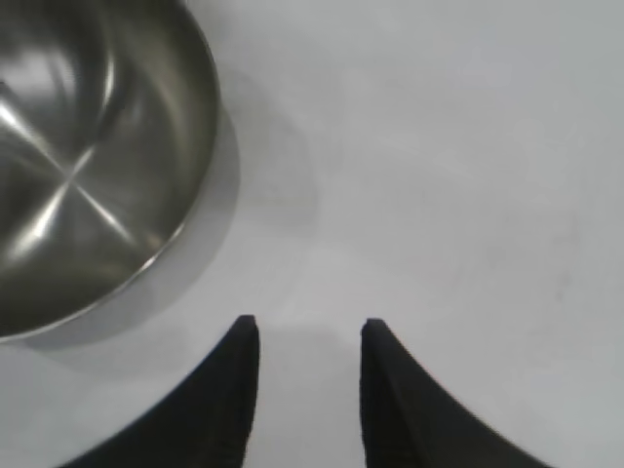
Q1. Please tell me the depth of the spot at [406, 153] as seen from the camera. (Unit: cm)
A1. Roughly 35.4cm from the viewpoint.

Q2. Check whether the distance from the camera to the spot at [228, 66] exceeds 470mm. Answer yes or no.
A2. No

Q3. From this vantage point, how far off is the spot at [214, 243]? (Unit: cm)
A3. Estimated at 32.7cm.

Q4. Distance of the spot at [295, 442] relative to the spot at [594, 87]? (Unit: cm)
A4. approx 33.0cm

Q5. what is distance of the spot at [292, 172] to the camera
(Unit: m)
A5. About 0.346m.

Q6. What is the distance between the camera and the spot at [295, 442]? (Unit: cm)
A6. About 28.9cm.

